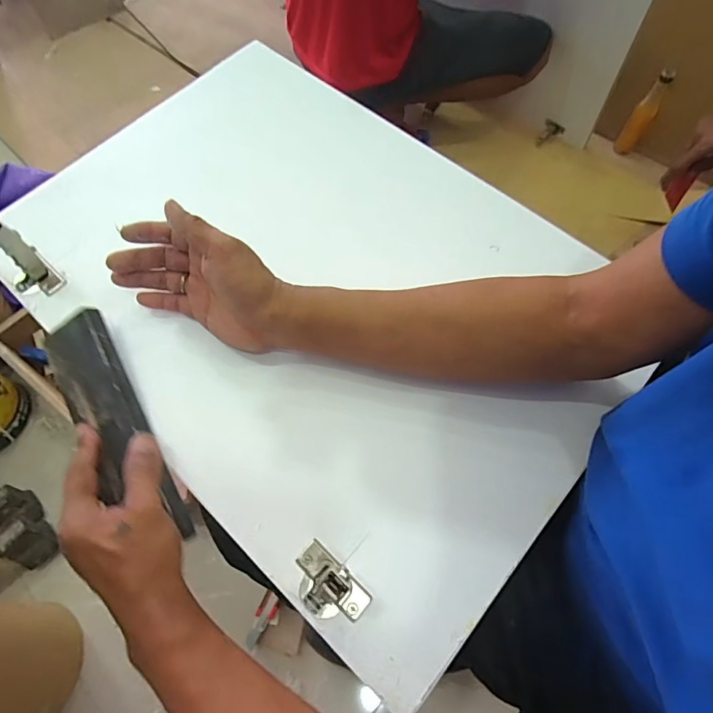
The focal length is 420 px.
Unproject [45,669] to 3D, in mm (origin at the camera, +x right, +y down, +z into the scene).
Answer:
(-442, 444, 585)

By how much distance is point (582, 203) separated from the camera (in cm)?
109.9

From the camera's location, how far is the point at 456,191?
0.49m

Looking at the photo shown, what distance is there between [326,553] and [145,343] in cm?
25.3

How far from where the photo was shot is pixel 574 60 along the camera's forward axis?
1109 mm

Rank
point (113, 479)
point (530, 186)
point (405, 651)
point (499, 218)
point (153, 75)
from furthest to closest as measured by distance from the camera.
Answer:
1. point (153, 75)
2. point (530, 186)
3. point (499, 218)
4. point (113, 479)
5. point (405, 651)

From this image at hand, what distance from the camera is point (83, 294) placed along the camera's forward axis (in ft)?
1.38

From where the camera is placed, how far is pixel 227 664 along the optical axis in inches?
10.98

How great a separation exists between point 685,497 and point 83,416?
43.6cm

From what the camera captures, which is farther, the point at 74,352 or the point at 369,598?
the point at 74,352

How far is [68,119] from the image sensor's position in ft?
4.12

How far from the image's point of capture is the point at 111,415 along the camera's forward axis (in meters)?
0.35

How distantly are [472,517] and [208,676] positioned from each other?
21.6cm

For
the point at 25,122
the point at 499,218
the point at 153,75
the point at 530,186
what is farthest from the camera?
the point at 153,75

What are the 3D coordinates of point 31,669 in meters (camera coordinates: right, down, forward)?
(-0.445, 0.428, 0.563)

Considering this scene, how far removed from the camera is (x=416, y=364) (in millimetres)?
366

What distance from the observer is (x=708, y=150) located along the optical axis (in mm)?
764

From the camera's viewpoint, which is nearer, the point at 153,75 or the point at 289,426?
the point at 289,426

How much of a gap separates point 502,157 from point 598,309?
1020 millimetres

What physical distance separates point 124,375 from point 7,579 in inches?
23.64

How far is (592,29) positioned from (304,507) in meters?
1.27

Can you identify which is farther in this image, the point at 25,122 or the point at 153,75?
the point at 153,75

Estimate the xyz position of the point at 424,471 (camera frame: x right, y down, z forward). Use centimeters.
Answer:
(5.6, 9.6, 36.0)
